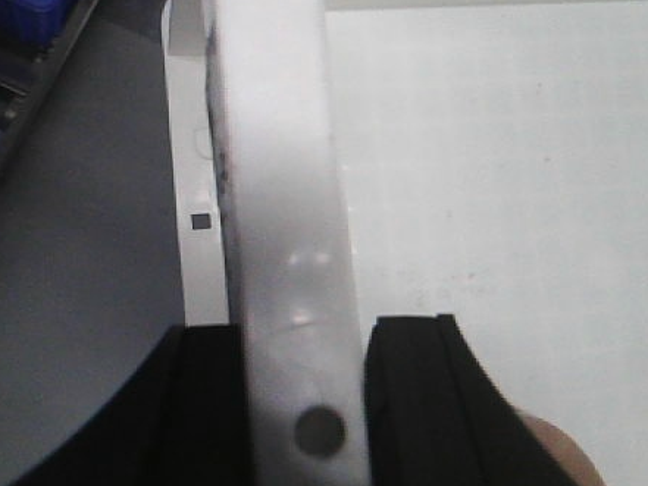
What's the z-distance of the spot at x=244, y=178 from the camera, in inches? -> 3.5 inches.
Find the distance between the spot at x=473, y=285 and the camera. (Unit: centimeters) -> 33.8 centimeters.
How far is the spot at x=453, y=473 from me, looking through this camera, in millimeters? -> 76 millimeters.
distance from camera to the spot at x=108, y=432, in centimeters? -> 8.1 centimeters.
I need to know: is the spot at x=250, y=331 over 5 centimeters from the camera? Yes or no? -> Yes.
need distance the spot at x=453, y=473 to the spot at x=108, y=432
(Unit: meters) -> 0.037 meters.
